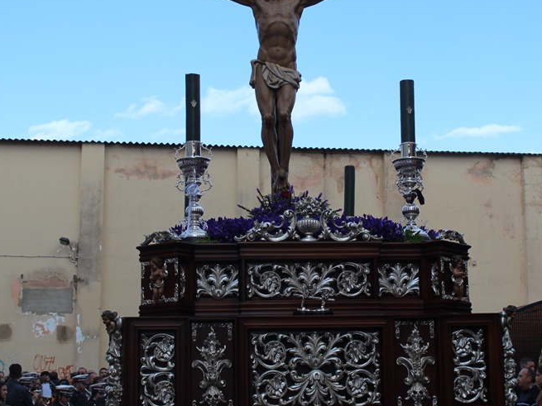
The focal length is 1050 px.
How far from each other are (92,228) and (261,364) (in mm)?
27898

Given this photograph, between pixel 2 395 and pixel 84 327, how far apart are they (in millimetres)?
21544

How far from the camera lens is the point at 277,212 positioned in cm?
759

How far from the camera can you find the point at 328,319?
684 cm

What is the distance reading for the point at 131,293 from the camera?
3420 cm

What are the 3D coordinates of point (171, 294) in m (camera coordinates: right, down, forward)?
(-0.67, 0.62, 7.08)

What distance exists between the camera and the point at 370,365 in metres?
6.85

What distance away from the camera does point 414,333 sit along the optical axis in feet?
22.7

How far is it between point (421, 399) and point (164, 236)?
6.73ft

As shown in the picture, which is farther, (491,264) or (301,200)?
(491,264)

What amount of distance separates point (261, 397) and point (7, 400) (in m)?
7.25

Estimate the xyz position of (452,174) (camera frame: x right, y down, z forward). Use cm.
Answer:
(616, -98, 3541)

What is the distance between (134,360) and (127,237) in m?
27.8

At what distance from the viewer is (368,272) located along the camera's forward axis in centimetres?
713

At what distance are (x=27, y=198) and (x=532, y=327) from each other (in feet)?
60.7

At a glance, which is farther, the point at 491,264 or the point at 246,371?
the point at 491,264

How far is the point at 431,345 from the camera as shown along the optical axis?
22.7 feet

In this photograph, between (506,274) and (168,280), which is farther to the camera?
(506,274)

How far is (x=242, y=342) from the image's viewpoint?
6.78 metres

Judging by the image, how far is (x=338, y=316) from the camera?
6.85m

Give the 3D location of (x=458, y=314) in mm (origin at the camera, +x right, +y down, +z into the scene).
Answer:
(1244, 743, 6940)
